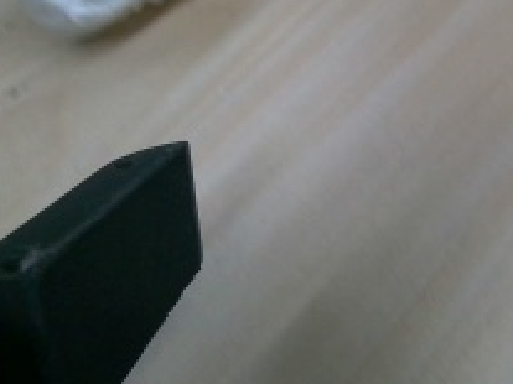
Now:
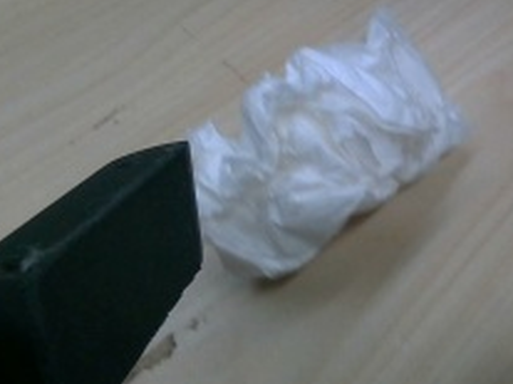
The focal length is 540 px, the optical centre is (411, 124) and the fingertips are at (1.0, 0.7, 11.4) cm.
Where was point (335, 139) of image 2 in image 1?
out of view
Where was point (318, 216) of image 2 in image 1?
out of view
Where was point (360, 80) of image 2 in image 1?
out of view
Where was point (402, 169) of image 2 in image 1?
out of view
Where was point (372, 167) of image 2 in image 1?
out of view
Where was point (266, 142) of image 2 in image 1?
out of view
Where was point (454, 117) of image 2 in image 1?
out of view
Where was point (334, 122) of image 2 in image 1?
out of view
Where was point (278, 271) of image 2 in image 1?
[86, 17]
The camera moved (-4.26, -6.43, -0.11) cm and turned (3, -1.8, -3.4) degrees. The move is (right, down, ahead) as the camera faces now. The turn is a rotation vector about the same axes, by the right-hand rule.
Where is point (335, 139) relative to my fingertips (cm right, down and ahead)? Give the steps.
Same point in image 1: out of view, so can't triangulate
Depth by eye ~ 13.6 cm
Right of the camera = (x - centre x) * depth / focal length = (335 - 411) * 13.6 / 540 = -1.9 cm
Down from the camera = (y - centre y) * depth / focal length = (139 - 124) * 13.6 / 540 = 0.4 cm
From the fingertips = (right, down, depth) - fingertips = (-1.9, 0.4, 13.6) - (1.0, 0.7, 11.4) = (-2.9, -0.3, 2.2) cm
Between the fingers? no
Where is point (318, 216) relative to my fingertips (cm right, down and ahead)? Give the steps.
Same point in image 1: out of view, so can't triangulate
Depth by eye ~ 13.6 cm
Right of the camera = (x - centre x) * depth / focal length = (318 - 411) * 13.6 / 540 = -2.3 cm
Down from the camera = (y - centre y) * depth / focal length = (216 - 124) * 13.6 / 540 = 2.3 cm
From the fingertips = (right, down, depth) - fingertips = (-2.3, 2.3, 13.6) - (1.0, 0.7, 11.4) = (-3.3, 1.6, 2.2) cm
Between the fingers? no
